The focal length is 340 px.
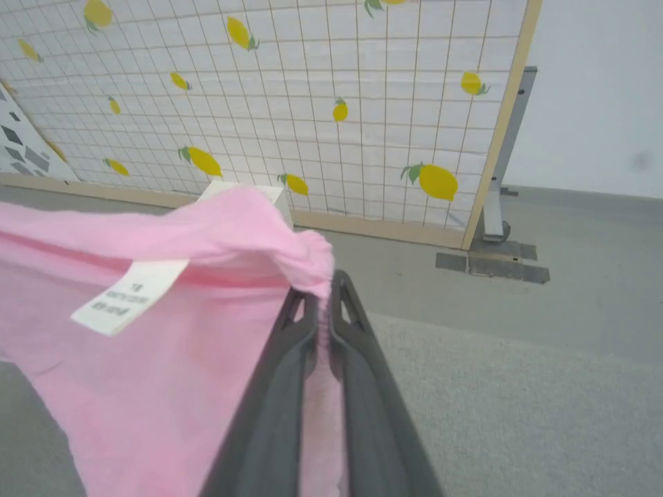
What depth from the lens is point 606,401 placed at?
29.8cm

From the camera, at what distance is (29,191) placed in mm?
1243

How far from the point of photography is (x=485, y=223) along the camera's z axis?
805mm

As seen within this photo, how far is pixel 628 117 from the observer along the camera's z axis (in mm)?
708

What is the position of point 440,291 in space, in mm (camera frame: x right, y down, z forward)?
(247, 98, 791)

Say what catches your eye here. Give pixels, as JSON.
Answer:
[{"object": "white tag", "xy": [131, 295]}]

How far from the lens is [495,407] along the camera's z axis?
29.7cm

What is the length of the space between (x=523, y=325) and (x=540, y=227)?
0.286 metres

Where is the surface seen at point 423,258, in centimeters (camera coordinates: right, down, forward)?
(22.6, 2.4, 85.3)

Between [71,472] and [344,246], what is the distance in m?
0.711

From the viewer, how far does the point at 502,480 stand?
26.0 centimetres

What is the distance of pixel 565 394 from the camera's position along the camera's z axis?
0.303 meters

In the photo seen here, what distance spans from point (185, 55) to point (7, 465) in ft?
2.281

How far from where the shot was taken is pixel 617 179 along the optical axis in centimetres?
81.0

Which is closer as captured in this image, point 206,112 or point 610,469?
point 610,469

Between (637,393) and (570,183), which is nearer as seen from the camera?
(637,393)

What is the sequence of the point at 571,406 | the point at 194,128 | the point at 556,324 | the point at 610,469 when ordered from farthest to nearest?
the point at 194,128 → the point at 556,324 → the point at 571,406 → the point at 610,469

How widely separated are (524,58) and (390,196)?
35.1 centimetres
